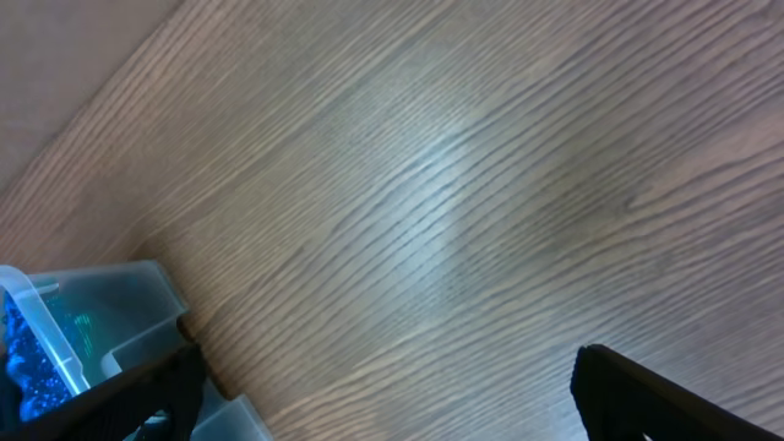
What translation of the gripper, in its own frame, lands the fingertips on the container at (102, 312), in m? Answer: 0.240 m left, 0.137 m down, 0.192 m forward
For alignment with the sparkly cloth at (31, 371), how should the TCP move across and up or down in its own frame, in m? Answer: 0.274 m left, 0.161 m down
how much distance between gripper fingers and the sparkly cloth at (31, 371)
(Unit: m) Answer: 0.352 m
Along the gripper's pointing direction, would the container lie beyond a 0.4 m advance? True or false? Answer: false
